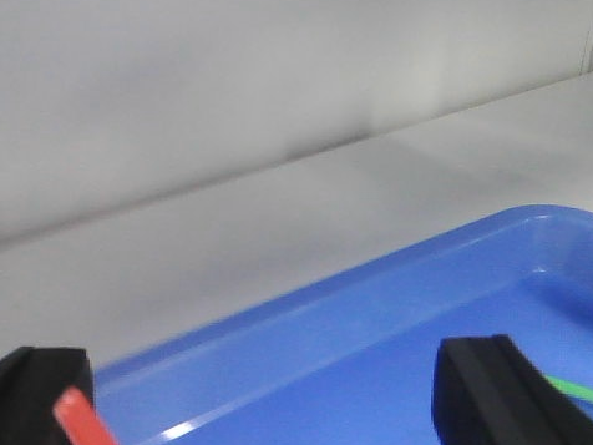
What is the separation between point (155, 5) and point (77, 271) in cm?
17.3

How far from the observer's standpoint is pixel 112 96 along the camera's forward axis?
1.292 feet

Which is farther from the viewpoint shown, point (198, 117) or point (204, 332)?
point (198, 117)

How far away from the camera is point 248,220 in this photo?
402 mm

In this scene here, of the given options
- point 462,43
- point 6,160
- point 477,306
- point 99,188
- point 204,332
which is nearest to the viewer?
point 204,332

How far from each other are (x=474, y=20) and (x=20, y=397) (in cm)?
50.4

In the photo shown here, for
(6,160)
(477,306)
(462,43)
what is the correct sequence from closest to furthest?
(477,306) → (6,160) → (462,43)

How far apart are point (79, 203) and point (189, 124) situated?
3.71 inches

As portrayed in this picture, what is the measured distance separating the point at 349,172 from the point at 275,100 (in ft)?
0.251

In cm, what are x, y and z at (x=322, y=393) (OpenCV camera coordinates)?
(1.1, 7.4, 26.7)

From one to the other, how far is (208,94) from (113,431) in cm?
25.3

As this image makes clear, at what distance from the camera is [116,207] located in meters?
0.427

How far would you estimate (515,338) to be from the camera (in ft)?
0.956

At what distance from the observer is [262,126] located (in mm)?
458

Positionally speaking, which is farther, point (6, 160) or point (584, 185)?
point (584, 185)

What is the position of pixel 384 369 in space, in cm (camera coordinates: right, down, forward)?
(3.9, 6.6, 27.8)

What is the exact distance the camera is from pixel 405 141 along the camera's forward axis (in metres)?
0.494

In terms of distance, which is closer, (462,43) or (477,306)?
(477,306)

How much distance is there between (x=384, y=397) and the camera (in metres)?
0.264

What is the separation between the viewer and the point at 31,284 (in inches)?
13.94

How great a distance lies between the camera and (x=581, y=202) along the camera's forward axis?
40.0 cm

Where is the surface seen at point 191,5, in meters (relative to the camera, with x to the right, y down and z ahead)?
(-0.068, -0.140, 0.395)
